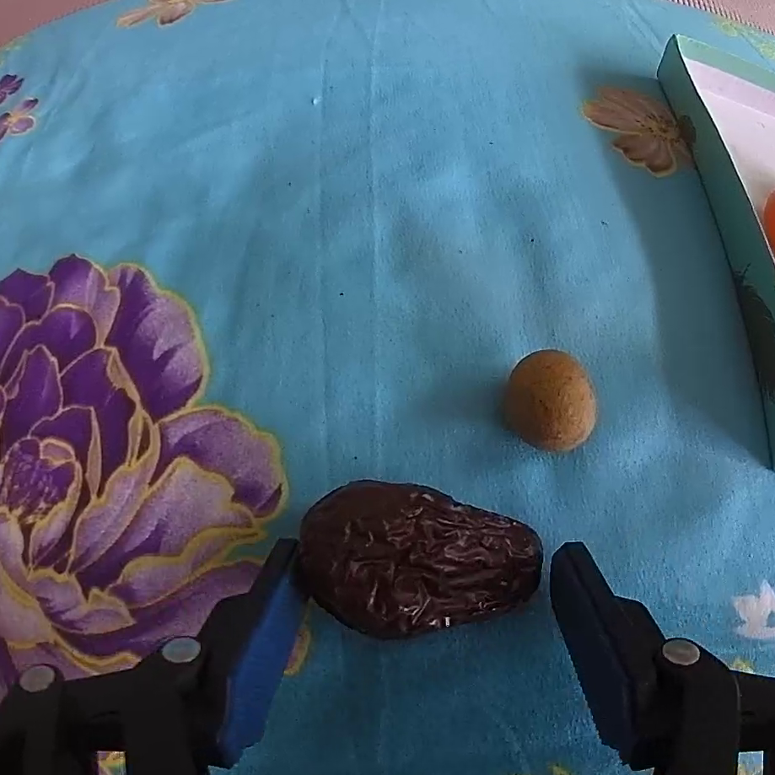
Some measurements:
Input: Along the camera's depth axis, is the cloth near (249,200) closer or farther than the dark wrinkled fruit near (409,571)?
Output: farther
Input: Can you tell me if the dark wrinkled fruit near (409,571) is too wide for a gripper that opens to 0.76 inches?
Output: Yes
Input: Is the gripper opening of 2 inches too narrow to fit around the small brown round fruit near (550,400)?
Output: No
Input: With the cloth near (249,200) as the reference, is the small brown round fruit near (550,400) to its left or right in the image?
Output: right
